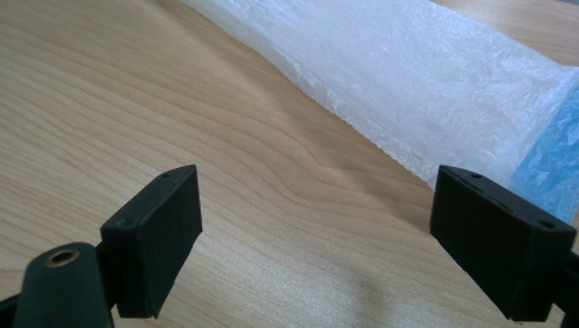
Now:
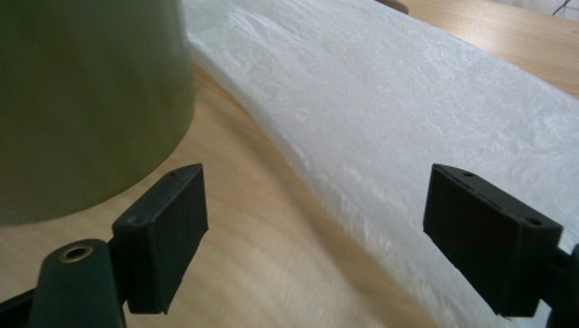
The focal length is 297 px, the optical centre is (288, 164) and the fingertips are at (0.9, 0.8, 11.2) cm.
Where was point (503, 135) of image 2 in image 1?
[466, 70]
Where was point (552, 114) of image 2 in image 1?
[508, 57]
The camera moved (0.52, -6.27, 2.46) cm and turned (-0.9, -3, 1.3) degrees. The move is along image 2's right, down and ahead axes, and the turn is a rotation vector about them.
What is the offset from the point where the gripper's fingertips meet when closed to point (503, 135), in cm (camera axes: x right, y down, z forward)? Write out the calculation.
In image 1: (466, 70)
Lens distortion: small
Without the rotation = (466, 70) rotated by (0.9, 3, -1.3) degrees = (487, 57)
Disparity in y = 57 - 135 = -78 px
Pixels from centre = 57 - 164 = -107 px
Depth = (focal length * move down - pixels from centre * move ahead) / disparity = (297 * (-6.27) - (-107) * 2.46) / (-78) = (-1862.19 - (-263.22)) / (-78) = -1598.97 / (-78) = 20.5 cm
Right of the camera ≈ 15.0 cm
Down from the camera ≈ -2.0 cm
From the fingertips = (right, down, depth) - fingertips = (15.0, -2.0, 20.5) - (0.9, 0.8, 11.2) = (14.1, -2.8, 9.3) cm
Would the fingertips close on that exact spot? no
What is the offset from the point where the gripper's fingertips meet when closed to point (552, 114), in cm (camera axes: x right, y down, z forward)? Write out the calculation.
In image 1: (508, 57)
Lens distortion: small
Without the rotation = (508, 57) rotated by (0.9, 3, -1.3) degrees = (532, 42)
Disparity in y = 42 - 114 = -72 px
Pixels from centre = 42 - 164 = -122 px
Depth = (focal length * move down - pixels from centre * move ahead) / disparity = (297 * (-6.27) - (-122) * 2.46) / (-72) = (-1862.19 - (-300.12)) / (-72) = -1562.07 / (-72) = 21.7 cm
Right of the camera ≈ 19.5 cm
Down from the camera ≈ -3.7 cm
From the fingertips = (right, down, depth) - fingertips = (19.5, -3.7, 21.7) - (0.9, 0.8, 11.2) = (18.6, -4.5, 10.5) cm
Would the fingertips close on that exact spot? no
